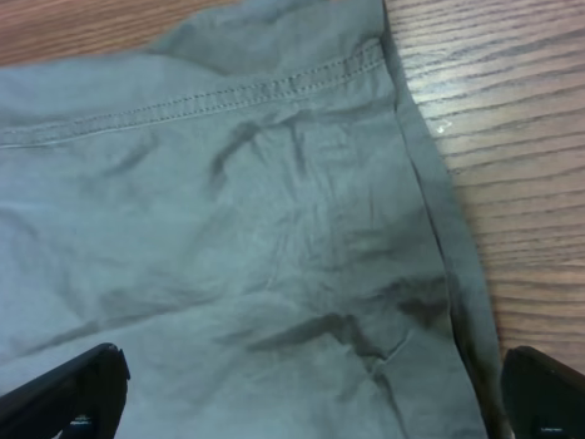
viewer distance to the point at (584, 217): 0.202 m
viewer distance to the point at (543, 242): 0.209 m
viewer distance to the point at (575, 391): 0.067 m
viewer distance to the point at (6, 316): 0.317 m
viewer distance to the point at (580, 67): 0.194 m
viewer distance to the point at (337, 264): 0.235 m
